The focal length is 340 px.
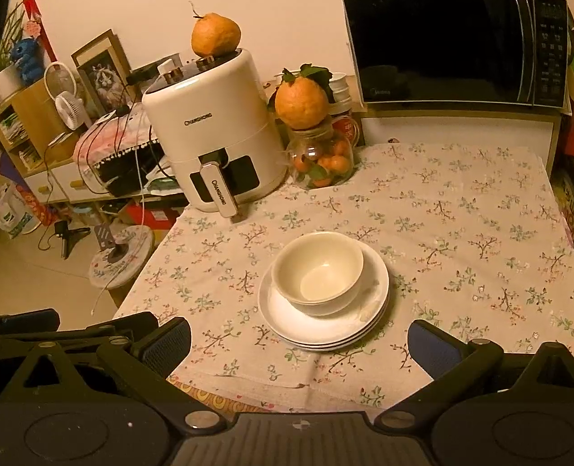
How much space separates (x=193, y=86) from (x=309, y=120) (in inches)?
8.51

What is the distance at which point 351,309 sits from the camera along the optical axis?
0.42 m

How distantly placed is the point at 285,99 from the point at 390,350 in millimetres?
446

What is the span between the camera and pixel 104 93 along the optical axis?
1215 mm

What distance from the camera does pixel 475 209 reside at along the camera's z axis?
0.52m

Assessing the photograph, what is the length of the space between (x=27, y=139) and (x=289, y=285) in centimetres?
168.5

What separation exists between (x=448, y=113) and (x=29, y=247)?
90.93 inches

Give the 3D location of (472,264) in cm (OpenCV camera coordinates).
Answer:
(27.5, 4.5, 44.0)

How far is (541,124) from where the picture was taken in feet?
1.86

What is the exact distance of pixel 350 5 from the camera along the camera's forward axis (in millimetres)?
516

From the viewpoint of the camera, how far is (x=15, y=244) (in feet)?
5.96

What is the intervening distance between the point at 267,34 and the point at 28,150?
1.38 meters

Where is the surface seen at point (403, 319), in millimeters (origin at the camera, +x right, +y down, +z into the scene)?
(154, 114, 412)

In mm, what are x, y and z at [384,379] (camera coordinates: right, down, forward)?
(115, 175, 359)

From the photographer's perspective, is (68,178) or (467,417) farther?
(68,178)

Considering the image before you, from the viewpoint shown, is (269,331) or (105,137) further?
(105,137)

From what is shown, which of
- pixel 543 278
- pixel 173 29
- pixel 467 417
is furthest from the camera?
pixel 173 29

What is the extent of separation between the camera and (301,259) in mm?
460

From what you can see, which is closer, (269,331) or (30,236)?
(269,331)

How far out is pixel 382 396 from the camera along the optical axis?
0.34 meters

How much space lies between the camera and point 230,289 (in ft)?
1.76

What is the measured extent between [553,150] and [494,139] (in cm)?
16.5

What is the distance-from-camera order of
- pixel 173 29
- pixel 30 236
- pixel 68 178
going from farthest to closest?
pixel 30 236
pixel 68 178
pixel 173 29
